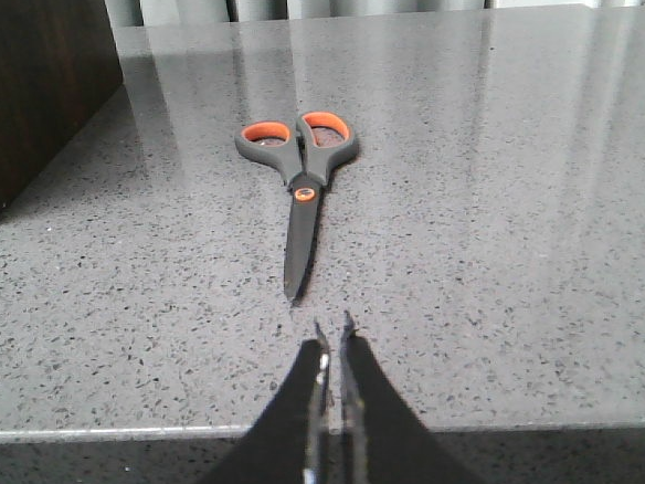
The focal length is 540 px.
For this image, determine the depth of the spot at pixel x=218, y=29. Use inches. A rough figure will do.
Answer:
approx. 26 inches
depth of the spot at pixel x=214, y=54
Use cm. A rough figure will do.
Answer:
approx. 57 centimeters
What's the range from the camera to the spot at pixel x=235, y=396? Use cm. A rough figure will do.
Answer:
approx. 19 centimeters
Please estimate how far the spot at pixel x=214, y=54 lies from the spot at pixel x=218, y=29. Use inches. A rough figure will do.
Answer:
approx. 5 inches
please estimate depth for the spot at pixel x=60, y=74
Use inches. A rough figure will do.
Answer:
approx. 15 inches
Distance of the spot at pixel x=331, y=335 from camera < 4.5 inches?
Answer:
nope
